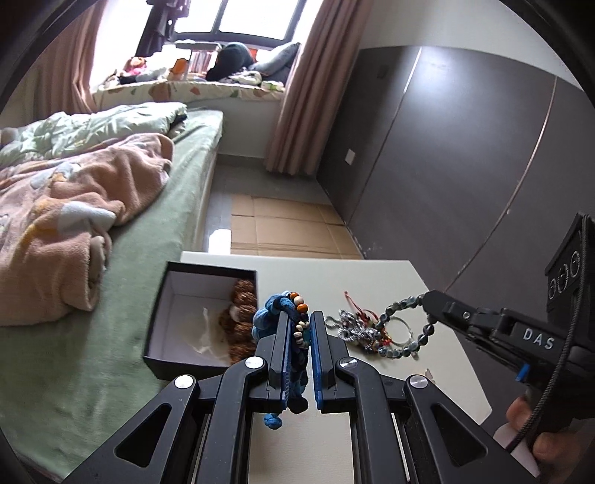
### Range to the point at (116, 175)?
I'd estimate 0.312 m.

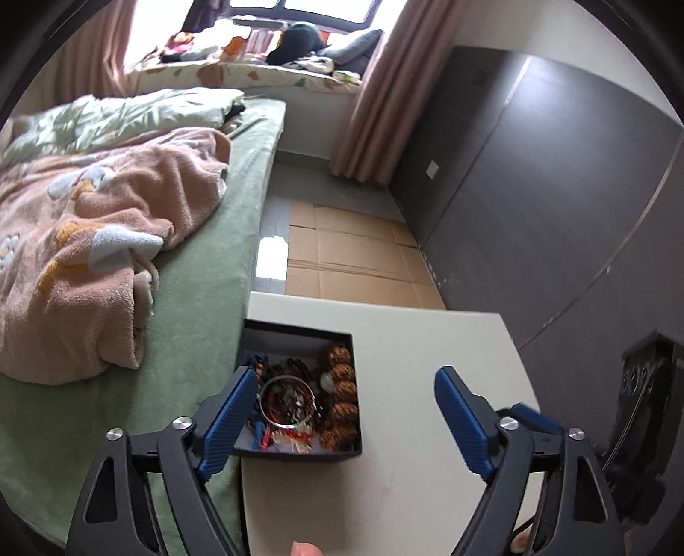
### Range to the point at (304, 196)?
I'd estimate 1.368 m.

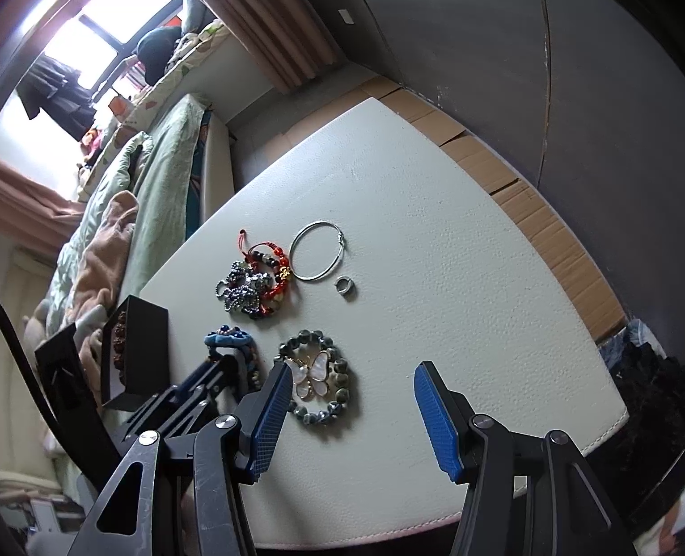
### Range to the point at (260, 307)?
I'd estimate 0.216 m.

